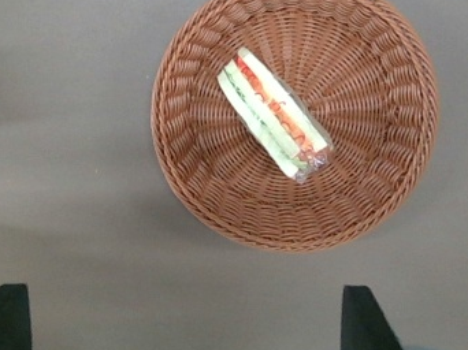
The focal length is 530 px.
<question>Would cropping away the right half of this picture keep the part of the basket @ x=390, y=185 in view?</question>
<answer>no</answer>
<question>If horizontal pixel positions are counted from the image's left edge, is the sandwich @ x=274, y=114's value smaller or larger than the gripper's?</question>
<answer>larger</answer>
